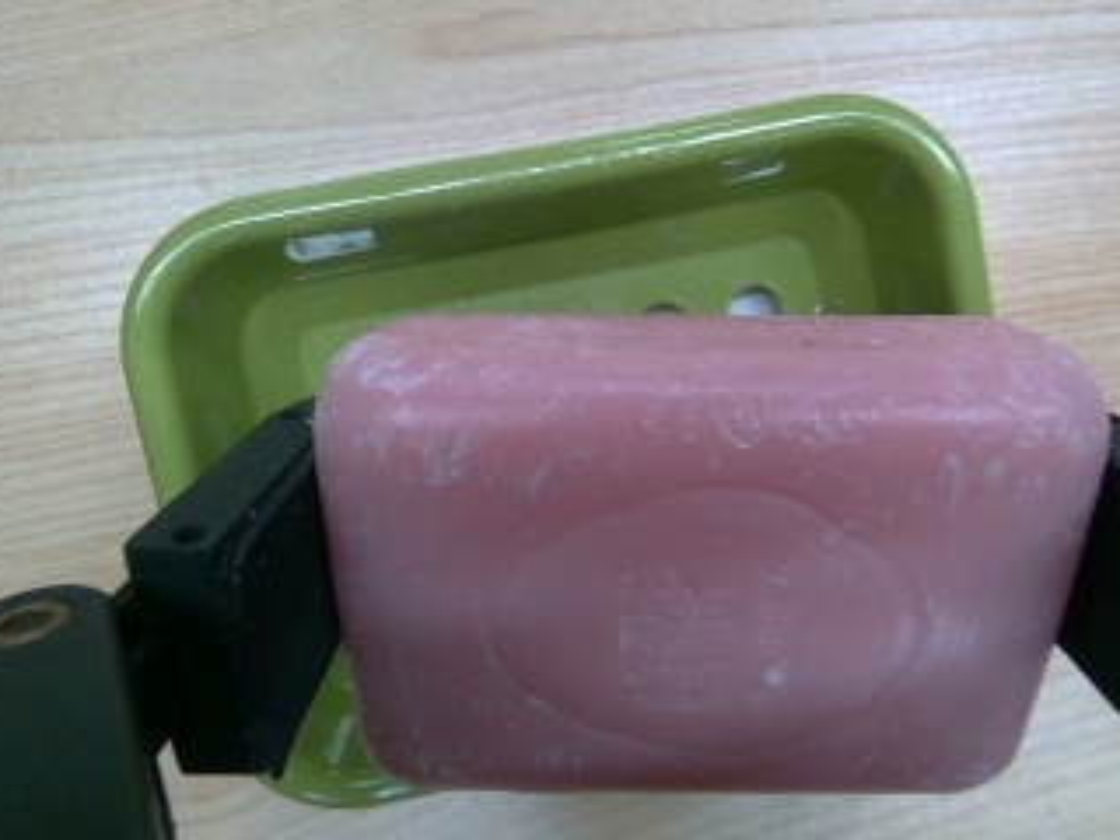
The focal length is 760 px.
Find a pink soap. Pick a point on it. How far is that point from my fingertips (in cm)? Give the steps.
Where the fingertips would meet: at (670, 470), depth ≈ 11.4 cm
Pink soap: at (705, 533), depth ≈ 7.3 cm
Forward = object depth - fingertip depth = 7.3 - 11.4 = -4.1 cm
Right of the fingertips ≈ 0.0 cm
Down from the fingertips ≈ 0.3 cm
Distance = sqrt(forward^2 + right^2 + down^2) = sqrt((-4.1)^2 + 0.0^2 + 0.3^2) = 4.1 cm
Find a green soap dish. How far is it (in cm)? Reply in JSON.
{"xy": [792, 204], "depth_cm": 13.5}
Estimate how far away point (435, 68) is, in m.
0.14
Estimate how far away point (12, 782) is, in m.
0.05
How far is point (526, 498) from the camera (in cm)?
7.3
